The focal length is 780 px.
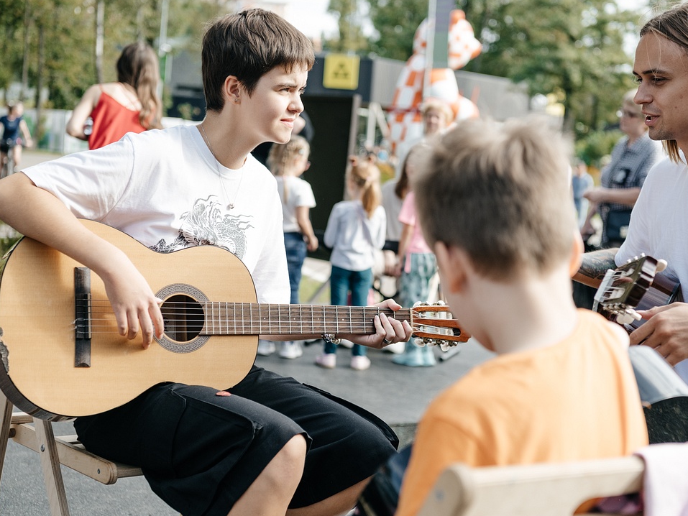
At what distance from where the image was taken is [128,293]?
212cm

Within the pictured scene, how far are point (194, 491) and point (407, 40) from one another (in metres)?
35.7

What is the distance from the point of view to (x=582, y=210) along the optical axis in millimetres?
15091

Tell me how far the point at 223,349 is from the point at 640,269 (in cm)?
121

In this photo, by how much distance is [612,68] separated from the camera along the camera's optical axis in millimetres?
29592

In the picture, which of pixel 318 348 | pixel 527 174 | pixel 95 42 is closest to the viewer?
pixel 527 174

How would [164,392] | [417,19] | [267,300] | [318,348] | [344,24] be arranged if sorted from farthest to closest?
[344,24] > [417,19] > [318,348] > [267,300] > [164,392]

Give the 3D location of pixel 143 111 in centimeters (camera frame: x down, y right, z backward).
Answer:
(-102, -139, -545)

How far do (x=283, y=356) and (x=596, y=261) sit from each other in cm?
414

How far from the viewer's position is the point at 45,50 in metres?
27.2

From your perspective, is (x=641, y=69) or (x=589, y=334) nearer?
(x=589, y=334)

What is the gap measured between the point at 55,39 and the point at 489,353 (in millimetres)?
22674

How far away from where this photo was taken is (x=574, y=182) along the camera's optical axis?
48.2 feet

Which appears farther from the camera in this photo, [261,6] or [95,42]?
[95,42]

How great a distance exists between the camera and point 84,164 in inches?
89.2

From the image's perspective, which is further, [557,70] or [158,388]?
[557,70]

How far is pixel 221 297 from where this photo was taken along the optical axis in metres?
2.38

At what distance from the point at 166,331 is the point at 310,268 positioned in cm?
897

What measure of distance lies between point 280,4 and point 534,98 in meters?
24.7

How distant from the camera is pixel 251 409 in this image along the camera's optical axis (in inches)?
79.4

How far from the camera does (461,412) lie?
112 cm

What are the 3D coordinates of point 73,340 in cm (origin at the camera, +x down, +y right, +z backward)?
(22, -74, -216)

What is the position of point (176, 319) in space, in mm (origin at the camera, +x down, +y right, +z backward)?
(181, -493, -2316)
